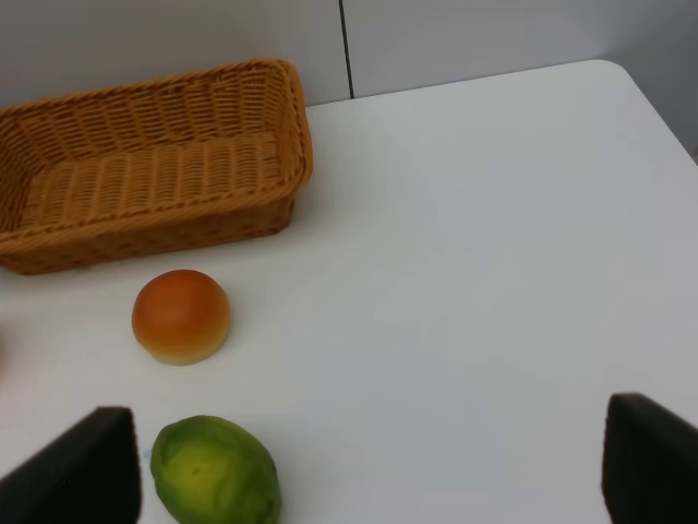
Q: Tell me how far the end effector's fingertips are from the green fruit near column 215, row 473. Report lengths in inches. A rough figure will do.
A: 10 inches.
